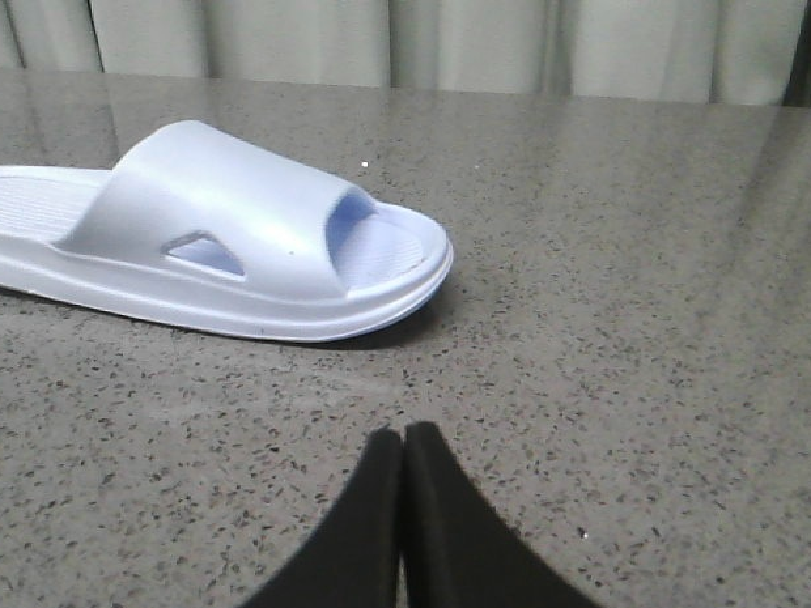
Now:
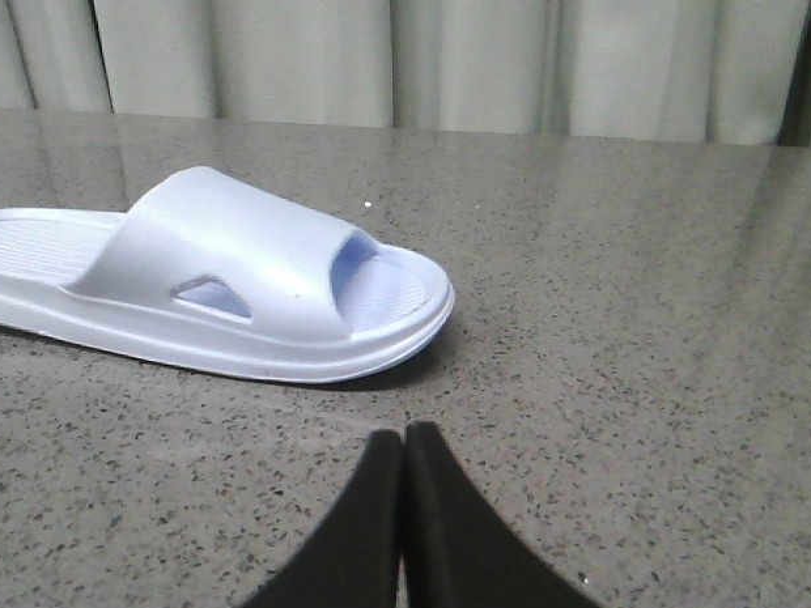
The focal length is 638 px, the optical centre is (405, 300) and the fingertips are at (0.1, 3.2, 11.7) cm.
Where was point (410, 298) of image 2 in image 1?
[408, 256]
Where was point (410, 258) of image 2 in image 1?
[408, 216]
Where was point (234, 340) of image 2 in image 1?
[228, 298]
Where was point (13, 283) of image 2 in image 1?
[2, 241]
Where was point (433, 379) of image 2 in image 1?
[431, 338]
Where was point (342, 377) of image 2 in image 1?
[338, 335]
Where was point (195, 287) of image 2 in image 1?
[186, 243]
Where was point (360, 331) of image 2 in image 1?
[357, 289]
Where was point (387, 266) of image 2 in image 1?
[385, 224]
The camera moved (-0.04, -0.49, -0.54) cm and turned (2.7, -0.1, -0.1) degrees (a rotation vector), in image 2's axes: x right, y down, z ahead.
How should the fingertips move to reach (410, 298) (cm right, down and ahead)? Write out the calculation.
In image 1: (408, 256)
Lens distortion: small
Without the rotation = (408, 256) rotated by (-2.7, 0.1, 0.1) degrees = (409, 286)
Shift in y = 286 − 298 = -12 px
Pixels from centre = 286 − 300 = -14 px
Depth = (focal length × move down − pixels from centre × move ahead) / shift = (638 × (-0.49) − (-14) × (-0.54)) / (-12) = (-312.62 − 7.56) / (-12) = -320.18 / (-12) = 26.7 cm
Right of the camera = (x − centre x) × depth / focal length = (410 − 405) × 26.7 / 638 = 0.2 cm
Down from the camera = (y − centre y) × depth / focal length = (298 − 300) × 26.7 / 638 = -0.1 cm
Offset = (right, down, depth) − fingertips = (0.2, -0.1, 26.7) − (0.1, 3.2, 11.7) = (0.1, -3.3, 15.0) cm
Between the fingers? no
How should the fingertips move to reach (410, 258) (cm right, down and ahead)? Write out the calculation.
In image 1: (408, 216)
Lens distortion: small
Without the rotation = (408, 216) rotated by (-2.7, 0.1, 0.1) degrees = (409, 246)
Shift in y = 246 − 258 = -12 px
Pixels from centre = 246 − 300 = -54 px
Depth = (focal length × move down − pixels from centre × move ahead) / shift = (638 × (-0.49) − (-54) × (-0.54)) / (-12) = (-312.62 − 29.16) / (-12) = -341.78 / (-12) = 28.5 cm
Right of the camera = (x − centre x) × depth / focal length = (410 − 405) × 28.5 / 638 = 0.2 cm
Down from the camera = (y − centre y) × depth / focal length = (258 − 300) × 28.5 / 638 = -1.9 cm
Offset = (right, down, depth) − fingertips = (0.2, -1.9, 28.5) − (0.1, 3.2, 11.7) = (0.1, -5.1, 16.8) cm
Between the fingers? no
